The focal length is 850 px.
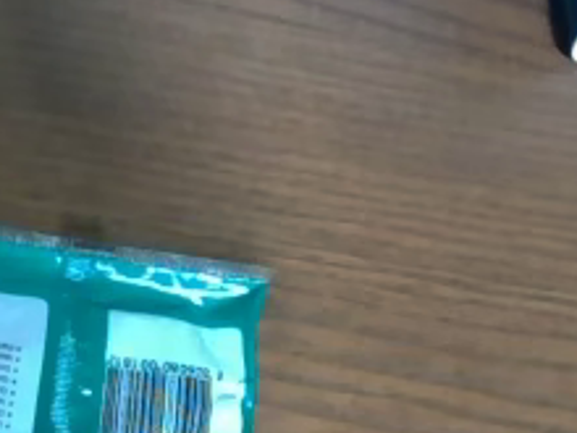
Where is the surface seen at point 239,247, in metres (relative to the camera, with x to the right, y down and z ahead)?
(-0.019, 0.012, 0.315)

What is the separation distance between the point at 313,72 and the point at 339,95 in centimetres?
1.4

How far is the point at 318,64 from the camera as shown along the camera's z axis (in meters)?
0.352

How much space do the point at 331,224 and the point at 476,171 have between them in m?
0.068

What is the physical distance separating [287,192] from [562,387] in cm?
13.1

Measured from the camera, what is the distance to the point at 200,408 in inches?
10.78

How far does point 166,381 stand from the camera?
27.2 centimetres

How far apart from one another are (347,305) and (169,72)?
0.361ft

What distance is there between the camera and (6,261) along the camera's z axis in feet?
0.883

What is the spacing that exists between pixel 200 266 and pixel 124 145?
55 mm

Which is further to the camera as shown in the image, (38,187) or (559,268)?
(559,268)

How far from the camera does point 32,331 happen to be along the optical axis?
26.2 centimetres

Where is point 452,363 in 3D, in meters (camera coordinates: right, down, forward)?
(0.060, 0.056, 0.334)

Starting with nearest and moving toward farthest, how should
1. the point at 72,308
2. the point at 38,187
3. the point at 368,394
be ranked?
1. the point at 72,308
2. the point at 38,187
3. the point at 368,394

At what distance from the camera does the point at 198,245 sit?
1.015 feet

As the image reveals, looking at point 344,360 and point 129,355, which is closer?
point 129,355

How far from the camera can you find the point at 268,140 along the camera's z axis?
13.13 inches

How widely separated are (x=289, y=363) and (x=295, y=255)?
0.040 m

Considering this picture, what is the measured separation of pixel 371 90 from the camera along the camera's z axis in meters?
0.358

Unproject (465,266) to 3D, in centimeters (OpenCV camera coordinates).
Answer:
(6.6, 2.0, 34.9)

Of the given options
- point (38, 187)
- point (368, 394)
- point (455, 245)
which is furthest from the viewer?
point (455, 245)

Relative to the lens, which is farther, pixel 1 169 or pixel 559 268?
pixel 559 268

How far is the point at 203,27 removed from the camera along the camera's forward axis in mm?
338
